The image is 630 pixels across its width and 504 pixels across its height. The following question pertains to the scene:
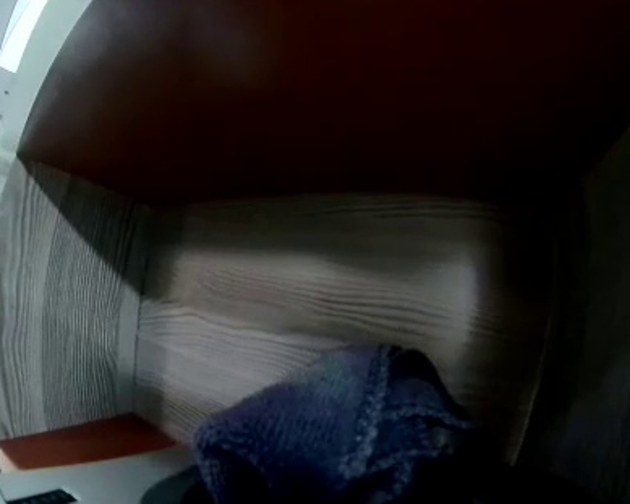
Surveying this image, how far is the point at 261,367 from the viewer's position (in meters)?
0.138

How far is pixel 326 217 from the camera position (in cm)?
14.8

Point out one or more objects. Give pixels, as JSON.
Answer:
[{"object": "red floor", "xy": [86, 443]}, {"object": "bunched dark blue cloth", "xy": [336, 428]}]

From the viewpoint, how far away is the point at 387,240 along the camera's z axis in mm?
131

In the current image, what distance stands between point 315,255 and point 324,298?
2.7 centimetres

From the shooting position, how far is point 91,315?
160mm

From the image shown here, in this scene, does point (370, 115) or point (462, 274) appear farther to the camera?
point (462, 274)

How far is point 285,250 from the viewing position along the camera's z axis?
0.153 meters

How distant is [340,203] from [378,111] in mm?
66

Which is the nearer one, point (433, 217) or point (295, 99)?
point (295, 99)

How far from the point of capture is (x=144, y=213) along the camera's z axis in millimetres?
211

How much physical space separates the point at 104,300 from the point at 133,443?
12.3 centimetres

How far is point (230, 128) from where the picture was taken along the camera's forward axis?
108 millimetres

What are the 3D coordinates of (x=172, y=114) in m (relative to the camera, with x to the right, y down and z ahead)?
(-0.062, -0.064, 0.098)

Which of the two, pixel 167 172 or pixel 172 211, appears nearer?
pixel 167 172

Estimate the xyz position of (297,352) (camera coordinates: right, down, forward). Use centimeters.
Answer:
(-1.1, 5.8, 13.3)

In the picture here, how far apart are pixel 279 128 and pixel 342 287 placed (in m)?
0.084

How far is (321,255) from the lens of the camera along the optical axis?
0.143m
